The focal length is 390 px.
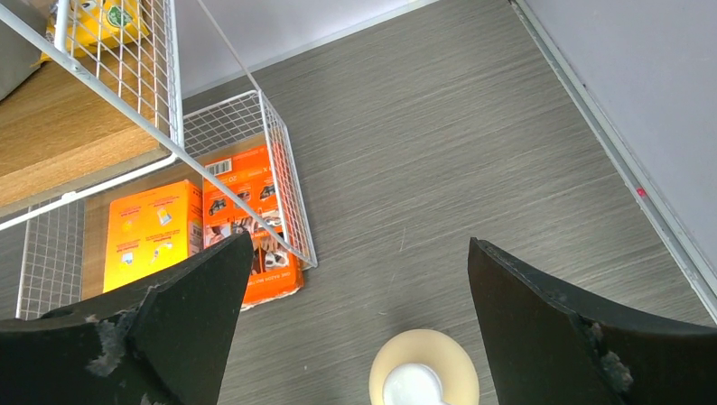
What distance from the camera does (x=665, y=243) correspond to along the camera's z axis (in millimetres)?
364

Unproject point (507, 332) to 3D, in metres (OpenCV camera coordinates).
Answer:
(0.042, 0.037, 0.108)

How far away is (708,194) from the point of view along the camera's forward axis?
342 mm

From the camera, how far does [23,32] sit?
0.456ft

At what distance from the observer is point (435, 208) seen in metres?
0.430

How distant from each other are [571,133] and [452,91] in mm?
144

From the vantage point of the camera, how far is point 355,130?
492 mm

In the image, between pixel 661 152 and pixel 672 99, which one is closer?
pixel 672 99

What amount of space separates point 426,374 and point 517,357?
111mm

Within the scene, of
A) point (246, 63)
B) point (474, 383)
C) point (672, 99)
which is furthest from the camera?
point (246, 63)

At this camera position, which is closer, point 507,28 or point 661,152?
point 661,152

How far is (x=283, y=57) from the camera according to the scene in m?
0.568

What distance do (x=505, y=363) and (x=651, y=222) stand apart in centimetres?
36.2

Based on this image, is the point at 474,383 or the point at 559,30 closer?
the point at 474,383

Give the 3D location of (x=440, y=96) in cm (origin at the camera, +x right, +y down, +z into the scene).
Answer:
(10.2, -13.2, 48.3)

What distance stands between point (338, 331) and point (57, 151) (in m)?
0.286

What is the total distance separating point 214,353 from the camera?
11.7cm

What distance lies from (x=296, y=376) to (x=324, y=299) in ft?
0.268

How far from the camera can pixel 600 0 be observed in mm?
388

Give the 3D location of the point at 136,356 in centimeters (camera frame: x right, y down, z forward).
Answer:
(-4.4, 3.0, 7.7)

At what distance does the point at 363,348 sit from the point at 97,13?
0.345 metres

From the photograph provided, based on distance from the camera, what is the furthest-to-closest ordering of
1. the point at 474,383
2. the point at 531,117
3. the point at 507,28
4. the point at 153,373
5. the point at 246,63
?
the point at 246,63, the point at 507,28, the point at 531,117, the point at 474,383, the point at 153,373

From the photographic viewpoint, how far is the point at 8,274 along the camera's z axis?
53.0 cm
